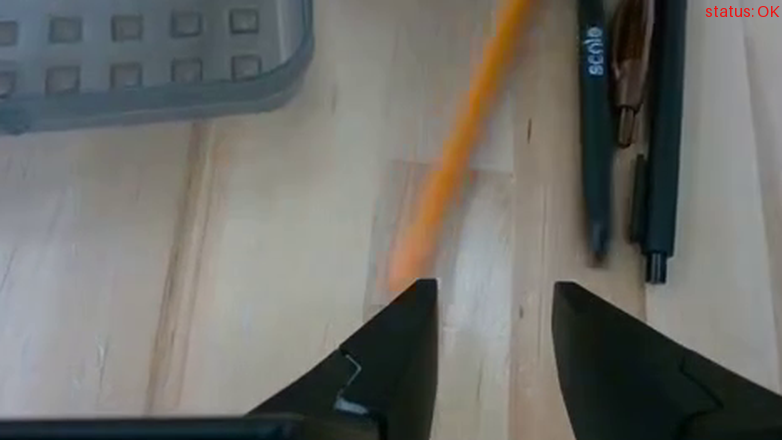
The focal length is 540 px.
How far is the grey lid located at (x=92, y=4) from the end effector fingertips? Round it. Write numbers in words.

Sixteen centimetres

